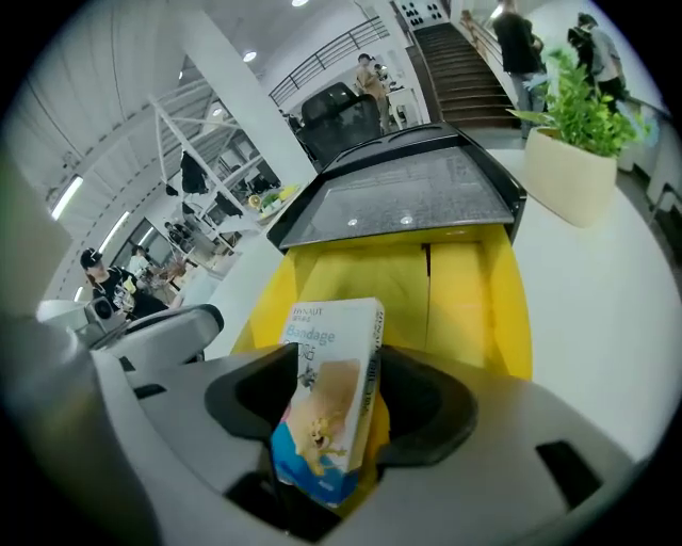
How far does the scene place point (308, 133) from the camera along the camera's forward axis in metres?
0.860

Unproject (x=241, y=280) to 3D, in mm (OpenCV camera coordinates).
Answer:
(-211, 26, 320)

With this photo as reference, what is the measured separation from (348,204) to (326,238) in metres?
0.048

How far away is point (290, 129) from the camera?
1.066 metres

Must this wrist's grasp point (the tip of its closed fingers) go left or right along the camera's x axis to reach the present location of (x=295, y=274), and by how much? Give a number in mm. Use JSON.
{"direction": "left", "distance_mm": 42}

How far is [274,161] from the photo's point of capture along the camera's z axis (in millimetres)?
1160

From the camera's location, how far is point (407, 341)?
108mm

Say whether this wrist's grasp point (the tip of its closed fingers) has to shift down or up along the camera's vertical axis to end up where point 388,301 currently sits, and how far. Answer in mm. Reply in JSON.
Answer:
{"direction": "up", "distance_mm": 25}

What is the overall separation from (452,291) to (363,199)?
113 millimetres

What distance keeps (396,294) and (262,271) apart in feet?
0.863

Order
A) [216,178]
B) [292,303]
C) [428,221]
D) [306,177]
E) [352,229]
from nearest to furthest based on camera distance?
1. [428,221]
2. [352,229]
3. [292,303]
4. [216,178]
5. [306,177]

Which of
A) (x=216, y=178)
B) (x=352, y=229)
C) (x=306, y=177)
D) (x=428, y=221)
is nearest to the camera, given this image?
(x=428, y=221)

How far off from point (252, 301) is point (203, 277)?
107.1cm

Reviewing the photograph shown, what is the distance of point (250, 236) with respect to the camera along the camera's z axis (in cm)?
320.2

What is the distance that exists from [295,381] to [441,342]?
0.362 feet

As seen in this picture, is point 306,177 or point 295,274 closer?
point 295,274

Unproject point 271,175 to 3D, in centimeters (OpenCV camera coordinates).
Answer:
(-74.6, -104.2, 157.7)

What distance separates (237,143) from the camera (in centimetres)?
459.0

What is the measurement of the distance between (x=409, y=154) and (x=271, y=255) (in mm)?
302

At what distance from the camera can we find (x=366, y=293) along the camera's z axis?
149mm

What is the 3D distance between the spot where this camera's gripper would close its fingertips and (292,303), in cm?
8.3

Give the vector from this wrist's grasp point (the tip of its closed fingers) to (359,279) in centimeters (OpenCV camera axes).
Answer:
(2.9, -4.2, 5.5)

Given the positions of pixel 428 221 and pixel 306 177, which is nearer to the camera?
pixel 428 221

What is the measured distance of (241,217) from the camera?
117.6cm

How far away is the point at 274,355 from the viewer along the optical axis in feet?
0.251

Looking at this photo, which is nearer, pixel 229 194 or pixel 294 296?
pixel 294 296

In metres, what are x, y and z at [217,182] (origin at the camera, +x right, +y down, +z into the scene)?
(-0.897, -0.642, 0.955)
